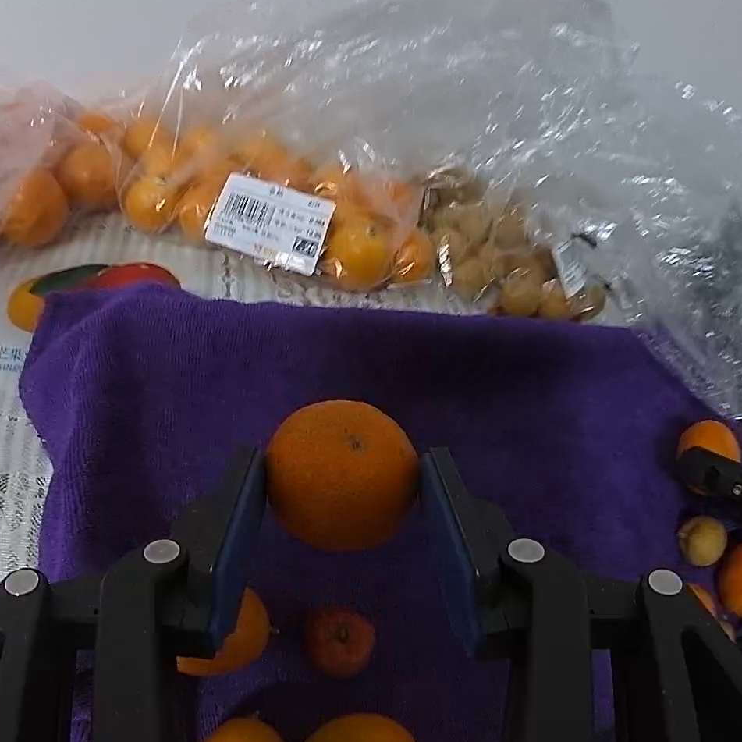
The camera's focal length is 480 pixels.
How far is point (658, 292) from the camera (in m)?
0.238
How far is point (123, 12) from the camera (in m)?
0.207
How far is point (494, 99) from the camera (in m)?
0.246
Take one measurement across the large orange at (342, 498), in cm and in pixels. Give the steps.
Actual span ≈ 3.8 cm
Edges: (342, 399), (342, 552)
Span in the image = 552 - 399 = 153 px
